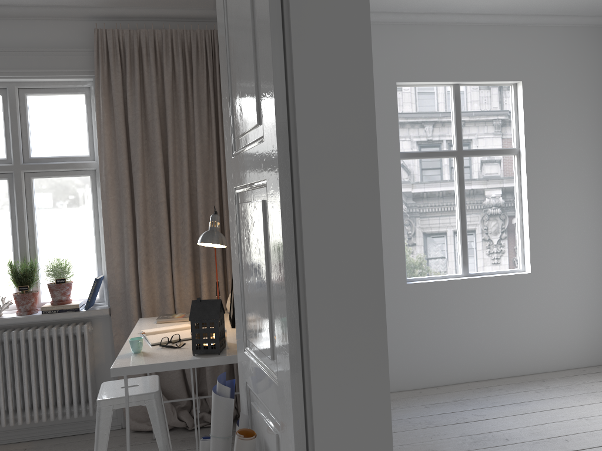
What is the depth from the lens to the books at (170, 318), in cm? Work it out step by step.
Edges: (156, 319), (189, 316)
Real span across the view: about 19.8 cm
Apparent span = sqrt((189 - 156)^2 + (319 - 316)^2) = 33 px
Focal length: about 520 px
Depth = focal length * real span / apparent span = 520 * 19.8 / 33 = 312.0 cm
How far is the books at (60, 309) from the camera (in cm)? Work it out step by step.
Edges: (40, 310), (84, 306)
Real span across the view: about 28.8 cm
Apparent span = sqrt((84 - 40)^2 + (310 - 306)^2) = 44 px
Depth = focal length * real span / apparent span = 520 * 28.8 / 44 = 340.4 cm
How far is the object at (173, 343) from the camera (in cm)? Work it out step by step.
Edges: (159, 344), (185, 344)
Real span across the view: about 12.6 cm
Apparent span = 185 - 159 = 26 px
Depth = focal length * real span / apparent span = 520 * 12.6 / 26 = 252.0 cm
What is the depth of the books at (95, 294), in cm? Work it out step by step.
Edges: (100, 275), (87, 309)
Real span across the view: about 24.3 cm
Apparent span = sqrt((100 - 87)^2 + (309 - 275)^2) = 36 px
Depth = focal length * real span / apparent span = 520 * 24.3 / 36 = 351.0 cm
